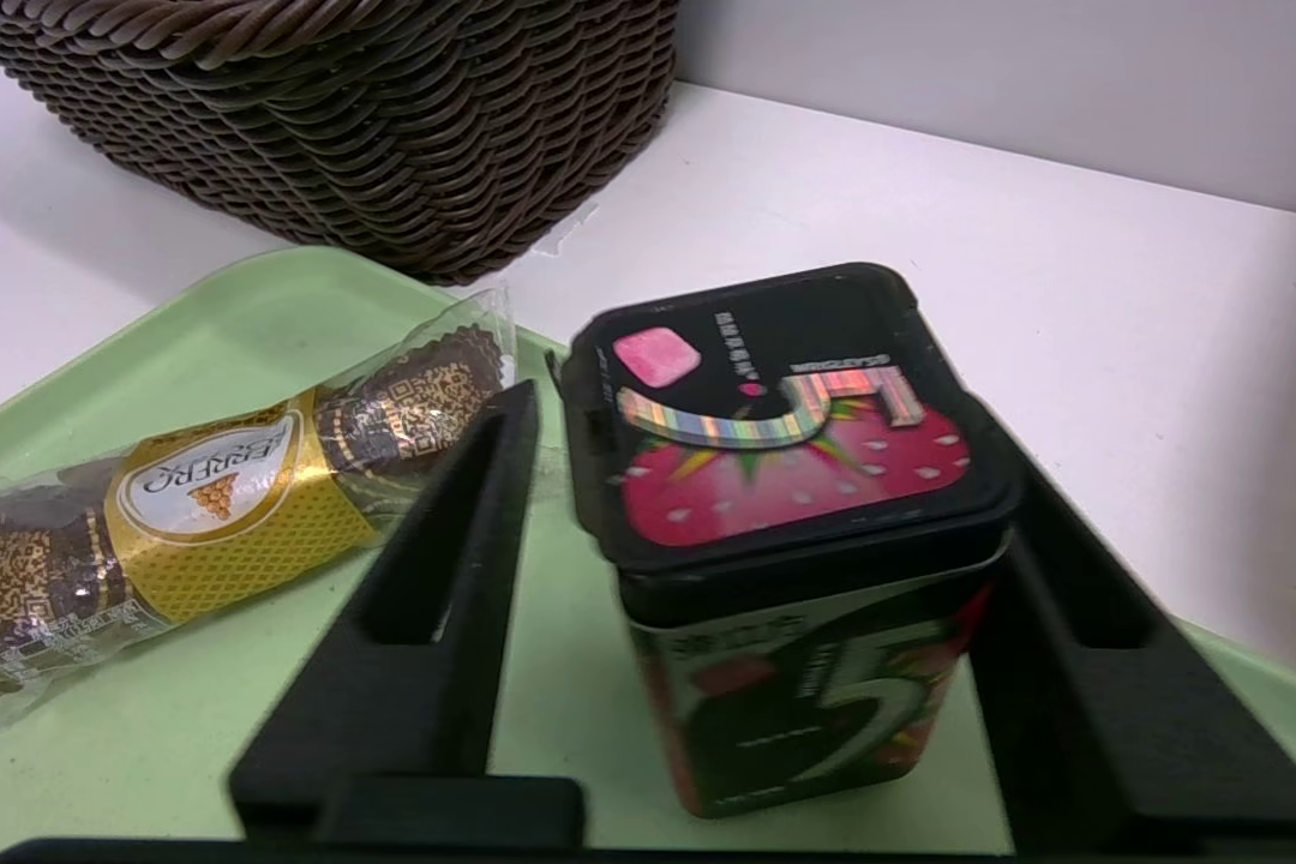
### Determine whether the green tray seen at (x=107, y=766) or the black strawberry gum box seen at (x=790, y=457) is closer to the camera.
the black strawberry gum box

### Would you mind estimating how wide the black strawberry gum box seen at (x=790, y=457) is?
~4.1 centimeters

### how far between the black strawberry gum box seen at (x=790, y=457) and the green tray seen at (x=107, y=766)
~15.4 centimeters

